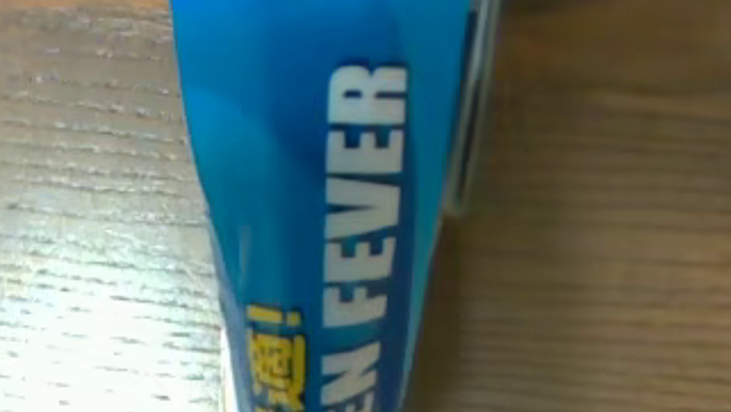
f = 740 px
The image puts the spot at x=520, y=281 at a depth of 16.7 centimeters.
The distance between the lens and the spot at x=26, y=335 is 16.9 centimeters.
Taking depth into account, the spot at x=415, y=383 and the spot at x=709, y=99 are 8.7 centimeters apart.
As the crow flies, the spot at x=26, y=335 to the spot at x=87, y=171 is 4.4 centimeters.
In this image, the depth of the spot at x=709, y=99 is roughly 15.9 centimeters.
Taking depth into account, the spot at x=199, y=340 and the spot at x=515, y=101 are 8.9 centimeters apart.
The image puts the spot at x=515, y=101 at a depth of 15.9 centimeters.
